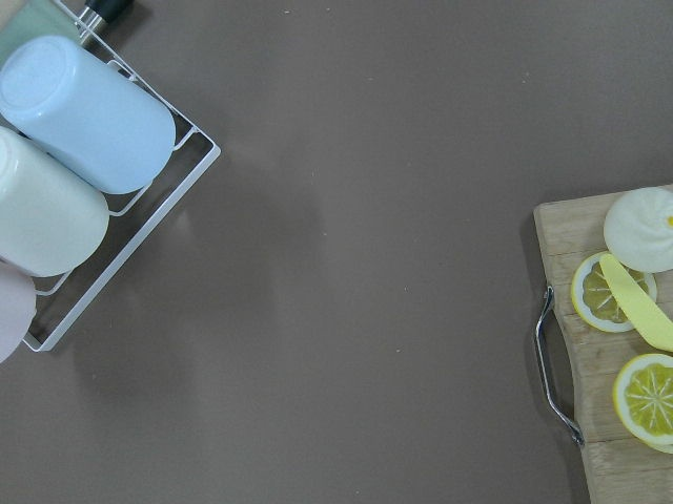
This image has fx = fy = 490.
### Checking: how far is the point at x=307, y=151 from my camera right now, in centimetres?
40.4 cm.

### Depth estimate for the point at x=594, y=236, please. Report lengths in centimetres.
34.9 cm.

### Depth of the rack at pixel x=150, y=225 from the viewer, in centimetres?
40.8 cm.

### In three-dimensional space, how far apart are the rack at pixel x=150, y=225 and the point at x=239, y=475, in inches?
8.3 in.

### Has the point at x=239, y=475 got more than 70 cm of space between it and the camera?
No.

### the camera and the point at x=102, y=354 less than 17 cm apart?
No.

